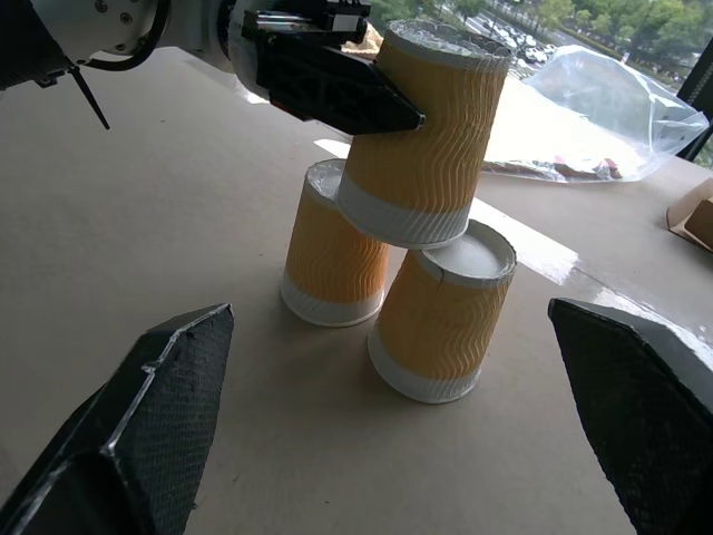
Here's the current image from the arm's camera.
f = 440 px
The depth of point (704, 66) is 63 centimeters.
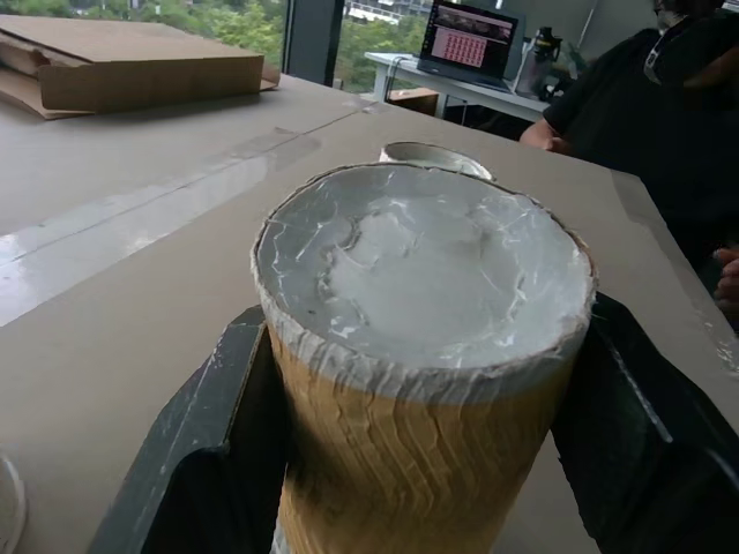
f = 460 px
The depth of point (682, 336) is 27 centimeters.
